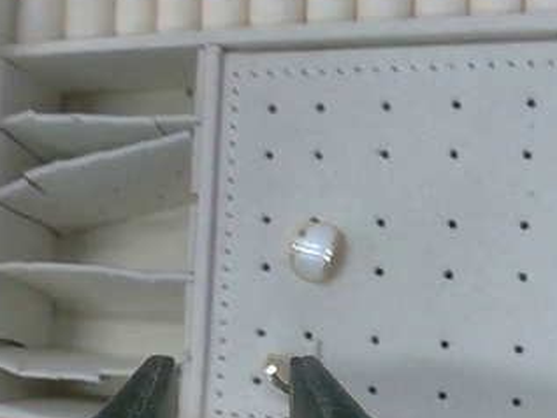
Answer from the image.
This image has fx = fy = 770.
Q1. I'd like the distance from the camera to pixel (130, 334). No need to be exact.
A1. Around 23 centimetres

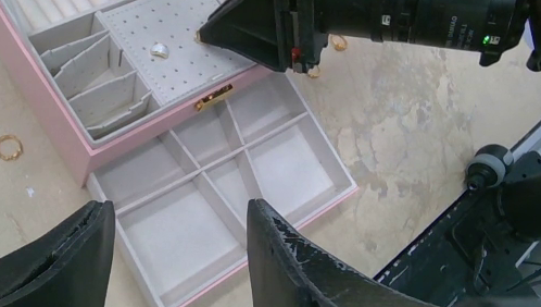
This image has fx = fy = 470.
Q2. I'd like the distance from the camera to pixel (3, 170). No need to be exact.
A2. Around 34 centimetres

